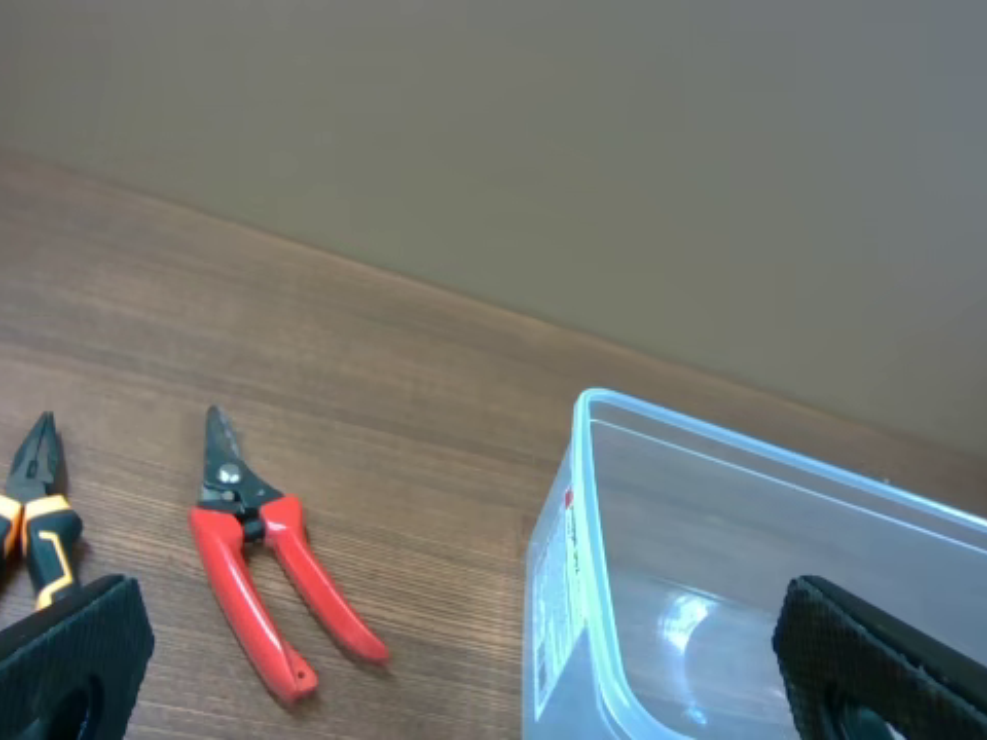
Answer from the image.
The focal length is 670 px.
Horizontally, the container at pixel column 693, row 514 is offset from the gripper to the right.
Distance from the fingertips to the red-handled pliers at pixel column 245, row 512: 237 millimeters.
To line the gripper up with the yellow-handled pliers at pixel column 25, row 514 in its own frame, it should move 174 millimeters left and 93 millimeters down.
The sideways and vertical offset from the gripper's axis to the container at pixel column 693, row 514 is 118 millimeters right and 148 millimeters down.
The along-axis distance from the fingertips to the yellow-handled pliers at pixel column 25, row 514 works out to 138 millimeters.
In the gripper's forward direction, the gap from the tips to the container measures 210 millimeters.
